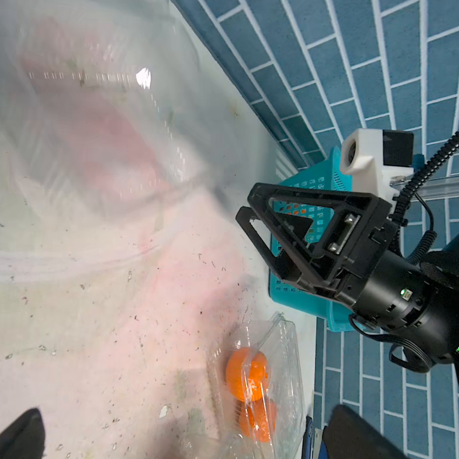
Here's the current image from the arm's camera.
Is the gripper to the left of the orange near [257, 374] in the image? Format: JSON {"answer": true}
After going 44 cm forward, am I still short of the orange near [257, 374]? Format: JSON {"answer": false}
